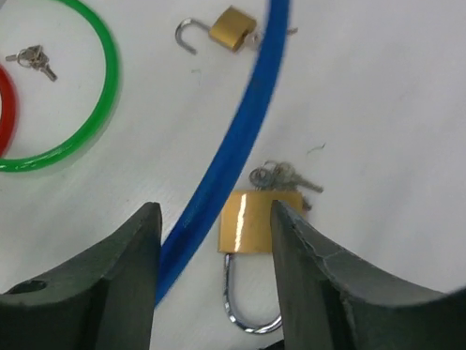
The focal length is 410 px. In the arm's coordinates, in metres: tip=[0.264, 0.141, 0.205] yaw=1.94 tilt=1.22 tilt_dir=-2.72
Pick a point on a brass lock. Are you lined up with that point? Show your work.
Brass lock: at (247, 235)
Going straight down, the gripper lands at: (254, 259)
Offset right in the picture ≈ -0.005 m
Offset up in the picture ≈ 0.018 m
Picture right, in the arm's axes = (cos(yaw), sin(yaw)) = (cos(1.94), sin(1.94)) = (-0.361, 0.933)
Picture up, in the arm's axes = (-sin(yaw), cos(yaw)) = (-0.933, -0.361)
Move = offset right · picture right + offset up · picture up = -0.005 · (-0.361, 0.933) + 0.018 · (-0.933, -0.361) = (-0.015, -0.011) m
Target = tip + move = (0.264, 0.141) + (-0.015, -0.011) = (0.249, 0.130) m
Length of the move = √((-0.015)² + (-0.011)²) = 0.019 m
Lined up (within 0.02 m)? 0.019 < 0.02, so yes
